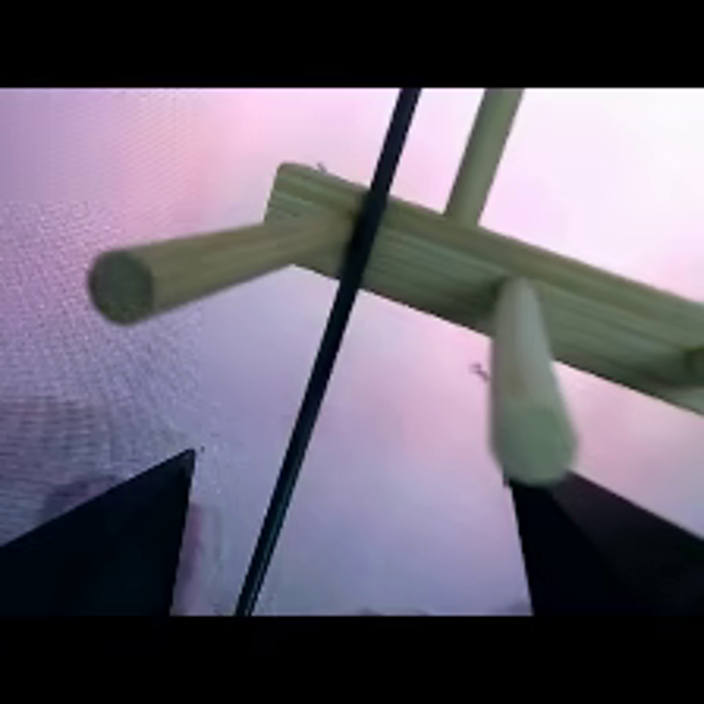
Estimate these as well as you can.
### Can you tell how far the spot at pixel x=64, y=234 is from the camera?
205 millimeters

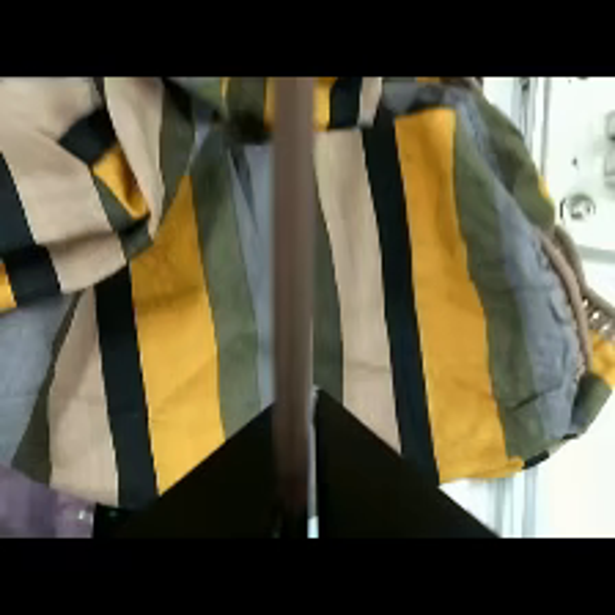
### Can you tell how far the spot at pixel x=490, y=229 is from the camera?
260 millimeters

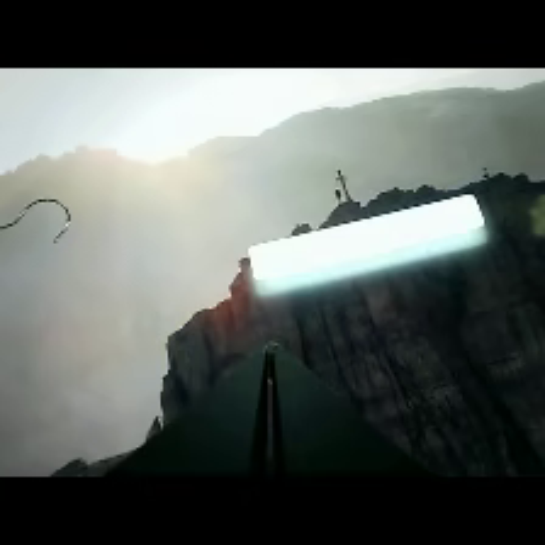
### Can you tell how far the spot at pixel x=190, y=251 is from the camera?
597 millimeters

